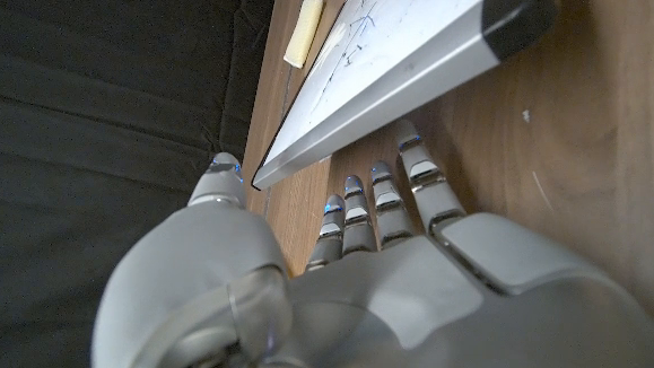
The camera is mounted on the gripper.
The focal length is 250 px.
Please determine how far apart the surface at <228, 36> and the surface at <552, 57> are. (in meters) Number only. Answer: 0.784
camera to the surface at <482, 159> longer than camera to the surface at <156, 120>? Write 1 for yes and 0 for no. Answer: 0
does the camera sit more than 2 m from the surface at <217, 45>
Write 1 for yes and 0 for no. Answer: 0
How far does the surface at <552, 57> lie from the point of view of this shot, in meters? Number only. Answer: 0.147
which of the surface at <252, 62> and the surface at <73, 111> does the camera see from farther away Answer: surface at <252, 62>
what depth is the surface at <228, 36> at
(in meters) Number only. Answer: 0.726
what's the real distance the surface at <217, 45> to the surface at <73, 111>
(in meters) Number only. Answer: 0.370
